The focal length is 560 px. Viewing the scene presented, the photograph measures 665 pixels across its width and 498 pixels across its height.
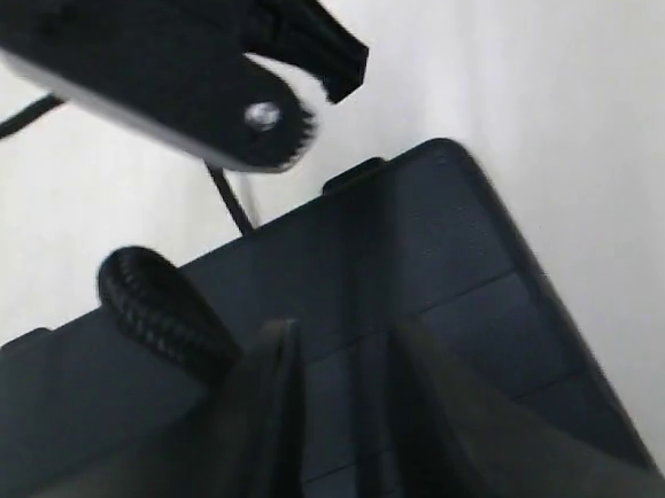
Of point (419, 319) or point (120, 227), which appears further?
point (120, 227)

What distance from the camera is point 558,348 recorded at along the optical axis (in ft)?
0.645

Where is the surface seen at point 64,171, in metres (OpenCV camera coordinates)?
(-0.167, -0.049, 0.356)

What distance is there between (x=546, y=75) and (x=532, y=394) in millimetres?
162

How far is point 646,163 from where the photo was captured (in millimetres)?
252

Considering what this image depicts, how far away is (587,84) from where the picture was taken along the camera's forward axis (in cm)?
26.9

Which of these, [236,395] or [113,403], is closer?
[236,395]

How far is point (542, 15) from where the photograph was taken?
285 millimetres

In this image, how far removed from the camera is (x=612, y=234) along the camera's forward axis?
9.81 inches

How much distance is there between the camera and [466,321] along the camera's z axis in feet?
0.676

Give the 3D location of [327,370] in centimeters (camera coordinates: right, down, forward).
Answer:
(-0.2, 4.6, 21.7)

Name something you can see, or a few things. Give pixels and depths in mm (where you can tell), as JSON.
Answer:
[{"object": "ribbed lid", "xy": [455, 248], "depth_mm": 214}, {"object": "black cord", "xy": [155, 311]}]

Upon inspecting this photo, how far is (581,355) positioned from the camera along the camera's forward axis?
7.71 inches

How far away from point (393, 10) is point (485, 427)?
0.285 m

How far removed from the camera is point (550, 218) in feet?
0.849

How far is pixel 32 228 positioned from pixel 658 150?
0.346 meters

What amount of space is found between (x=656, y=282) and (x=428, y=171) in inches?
4.26

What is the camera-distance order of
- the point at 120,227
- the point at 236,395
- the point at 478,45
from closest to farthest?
the point at 236,395 < the point at 478,45 < the point at 120,227
